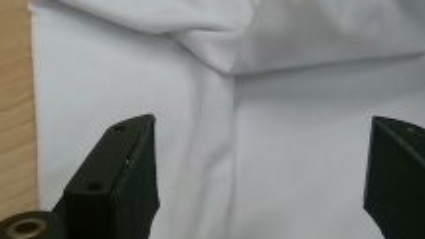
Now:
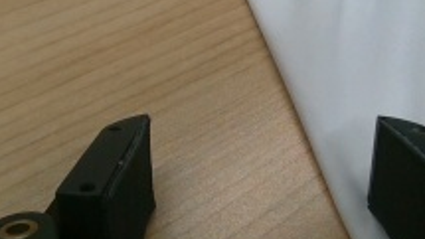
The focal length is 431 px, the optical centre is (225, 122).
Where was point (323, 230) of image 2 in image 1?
out of view
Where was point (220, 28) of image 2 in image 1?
hidden
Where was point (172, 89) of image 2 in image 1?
out of view
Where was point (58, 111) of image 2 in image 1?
out of view
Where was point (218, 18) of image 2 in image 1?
hidden
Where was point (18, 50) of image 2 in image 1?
out of view
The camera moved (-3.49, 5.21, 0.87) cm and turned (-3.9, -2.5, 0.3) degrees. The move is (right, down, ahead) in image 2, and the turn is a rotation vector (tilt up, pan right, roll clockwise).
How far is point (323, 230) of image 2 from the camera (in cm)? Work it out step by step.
Match in image 1: out of view, so can't triangulate
Depth by eye ≈ 10.6 cm
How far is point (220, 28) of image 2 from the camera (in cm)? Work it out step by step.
Match in image 1: hidden, so can't triangulate
Depth by eye ≈ 14.0 cm
